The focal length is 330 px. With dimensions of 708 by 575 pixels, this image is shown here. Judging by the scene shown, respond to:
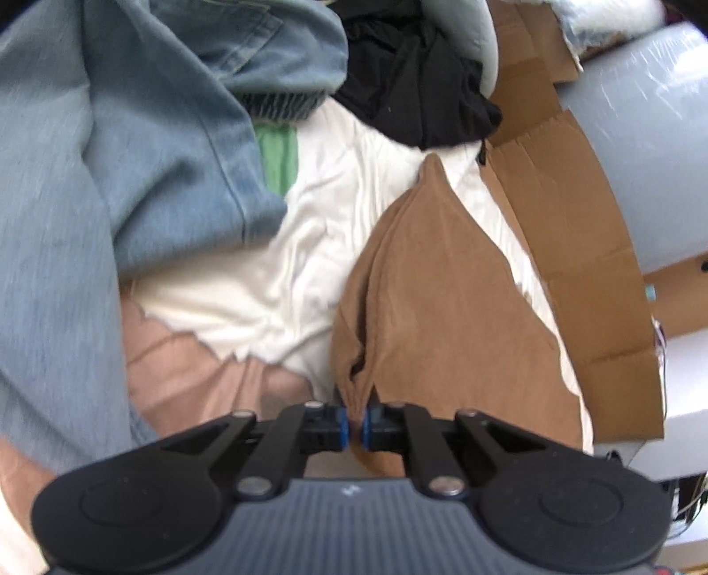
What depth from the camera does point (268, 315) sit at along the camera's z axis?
0.204m

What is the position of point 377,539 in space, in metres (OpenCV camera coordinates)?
(0.005, 0.038, 0.045)

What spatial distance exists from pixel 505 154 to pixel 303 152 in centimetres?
51.0

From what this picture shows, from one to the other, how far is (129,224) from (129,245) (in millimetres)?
11

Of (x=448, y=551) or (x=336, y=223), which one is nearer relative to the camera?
(x=448, y=551)

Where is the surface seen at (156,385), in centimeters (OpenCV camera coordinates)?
(-9.9, 3.9, 14.5)

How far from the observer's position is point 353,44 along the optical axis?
273 mm

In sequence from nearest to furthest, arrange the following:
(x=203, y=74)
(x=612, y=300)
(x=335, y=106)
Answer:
(x=203, y=74) → (x=335, y=106) → (x=612, y=300)

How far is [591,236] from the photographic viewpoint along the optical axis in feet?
1.616

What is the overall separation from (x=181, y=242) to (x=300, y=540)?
0.486ft

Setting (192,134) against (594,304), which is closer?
(192,134)

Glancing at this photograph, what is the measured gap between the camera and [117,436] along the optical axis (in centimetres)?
9.6

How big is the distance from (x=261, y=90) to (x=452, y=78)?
25.3 centimetres

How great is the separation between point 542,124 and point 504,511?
669 mm

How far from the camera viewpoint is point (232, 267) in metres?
0.188

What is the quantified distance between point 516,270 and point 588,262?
0.714 ft

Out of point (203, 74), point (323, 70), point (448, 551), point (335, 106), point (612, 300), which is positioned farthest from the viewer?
point (612, 300)

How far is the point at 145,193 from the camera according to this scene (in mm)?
132

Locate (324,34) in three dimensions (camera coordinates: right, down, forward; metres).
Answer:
(-0.019, -0.205, 0.181)

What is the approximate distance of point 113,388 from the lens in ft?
0.335

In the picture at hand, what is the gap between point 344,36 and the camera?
0.193 metres

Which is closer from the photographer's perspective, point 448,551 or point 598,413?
point 448,551

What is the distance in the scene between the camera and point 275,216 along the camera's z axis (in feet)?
0.580
